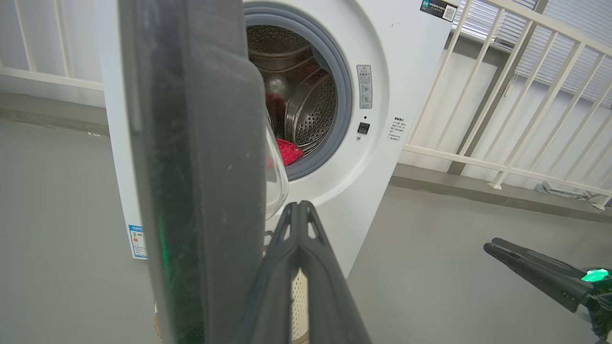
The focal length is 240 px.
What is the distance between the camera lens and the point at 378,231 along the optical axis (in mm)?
905

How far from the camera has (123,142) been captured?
1.382 feet

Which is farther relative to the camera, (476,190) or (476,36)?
(476,190)

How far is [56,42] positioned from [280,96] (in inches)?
39.37

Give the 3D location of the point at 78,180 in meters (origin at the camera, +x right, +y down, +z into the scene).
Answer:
(-0.762, 0.044, 0.759)

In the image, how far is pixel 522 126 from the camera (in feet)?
4.007

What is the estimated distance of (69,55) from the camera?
0.913m

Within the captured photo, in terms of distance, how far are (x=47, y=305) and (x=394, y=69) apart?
81.4 cm

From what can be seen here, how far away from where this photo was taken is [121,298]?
0.490 m

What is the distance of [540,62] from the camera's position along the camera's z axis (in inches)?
40.73

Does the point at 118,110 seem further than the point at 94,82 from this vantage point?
No

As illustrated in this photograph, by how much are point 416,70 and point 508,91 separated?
114.9 cm

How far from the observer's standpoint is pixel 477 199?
131.0 cm

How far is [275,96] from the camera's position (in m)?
0.696

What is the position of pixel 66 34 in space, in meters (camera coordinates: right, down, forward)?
(-0.958, -0.539, 0.876)

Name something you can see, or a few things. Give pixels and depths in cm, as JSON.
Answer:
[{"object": "white railing", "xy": [502, 96], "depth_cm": 117.3}]

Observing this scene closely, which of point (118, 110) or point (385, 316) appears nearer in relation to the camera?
point (118, 110)

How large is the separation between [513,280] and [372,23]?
100.6 centimetres
